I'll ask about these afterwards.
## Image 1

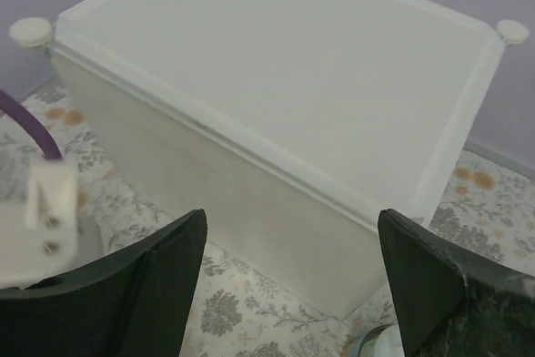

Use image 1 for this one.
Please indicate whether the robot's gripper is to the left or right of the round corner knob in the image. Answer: right
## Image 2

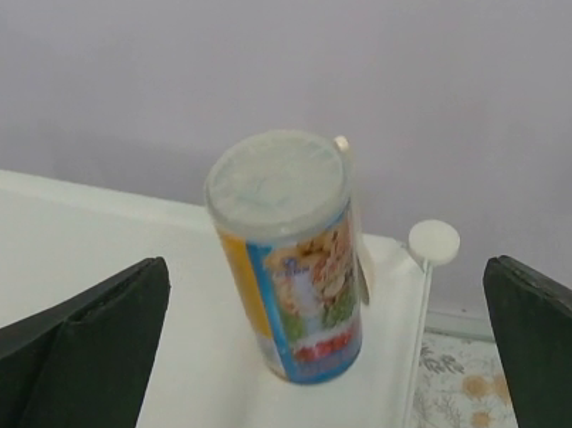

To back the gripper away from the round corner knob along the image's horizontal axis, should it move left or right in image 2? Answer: left
